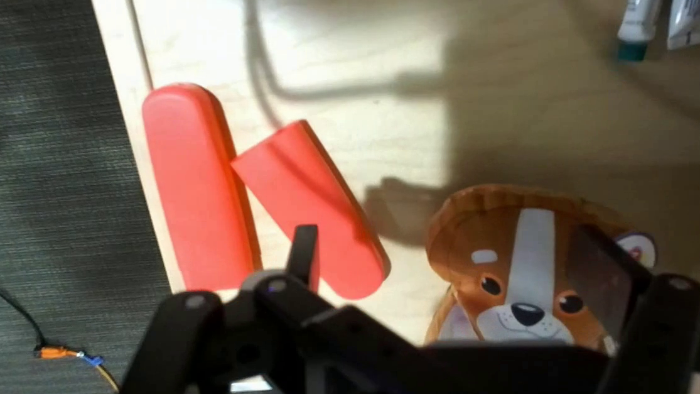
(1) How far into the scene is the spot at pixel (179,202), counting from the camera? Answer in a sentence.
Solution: The spot at pixel (179,202) is at a depth of 24.9 centimetres.
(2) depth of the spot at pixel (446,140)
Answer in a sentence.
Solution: The depth at the spot at pixel (446,140) is 24.5 centimetres.
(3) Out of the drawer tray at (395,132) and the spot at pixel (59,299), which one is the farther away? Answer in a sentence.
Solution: Of the drawer tray at (395,132) and the spot at pixel (59,299), the one with the larger depth is the spot at pixel (59,299).
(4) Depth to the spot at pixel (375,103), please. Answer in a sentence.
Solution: Looking through the camera, the spot at pixel (375,103) is about 24.1 centimetres away.
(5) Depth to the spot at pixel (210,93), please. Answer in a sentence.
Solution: In this image, the depth of the spot at pixel (210,93) is roughly 24.5 centimetres.
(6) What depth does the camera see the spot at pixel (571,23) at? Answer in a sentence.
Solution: From the lens, the spot at pixel (571,23) is about 21.9 centimetres away.
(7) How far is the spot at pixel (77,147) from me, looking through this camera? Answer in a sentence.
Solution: The distance between the lens and the spot at pixel (77,147) is 104.2 centimetres.
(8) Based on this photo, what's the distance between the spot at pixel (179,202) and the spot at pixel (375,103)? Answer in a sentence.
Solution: distance from the spot at pixel (179,202) to the spot at pixel (375,103) is roughly 11.7 centimetres
